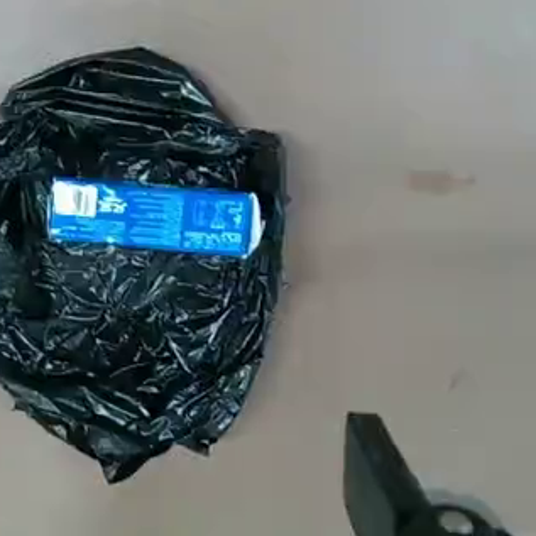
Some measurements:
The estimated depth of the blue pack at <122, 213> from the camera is 22 inches.
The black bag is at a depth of 26 inches.
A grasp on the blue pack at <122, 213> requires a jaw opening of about 2 inches.
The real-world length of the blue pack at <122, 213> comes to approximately 7 inches.
